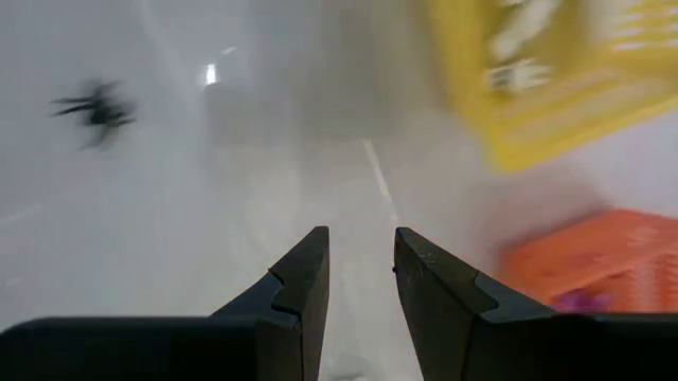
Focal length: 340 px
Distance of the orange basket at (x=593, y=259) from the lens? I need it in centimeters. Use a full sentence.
Relative to the camera, the orange basket at (x=593, y=259) sits at a depth of 19.2 cm.
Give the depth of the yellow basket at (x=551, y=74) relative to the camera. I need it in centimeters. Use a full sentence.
The distance from the camera to the yellow basket at (x=551, y=74) is 18.5 cm.
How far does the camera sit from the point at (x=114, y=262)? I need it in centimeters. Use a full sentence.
Relative to the camera, the point at (x=114, y=262) sits at a depth of 19.9 cm.
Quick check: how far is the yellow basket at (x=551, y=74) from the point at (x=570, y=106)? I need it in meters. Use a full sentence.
The distance from the yellow basket at (x=551, y=74) to the point at (x=570, y=106) is 0.029 m.
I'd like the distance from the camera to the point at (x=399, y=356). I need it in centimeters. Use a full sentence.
The camera is separated from the point at (x=399, y=356) by 25.5 cm.
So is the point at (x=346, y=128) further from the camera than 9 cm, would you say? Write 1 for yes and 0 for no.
1
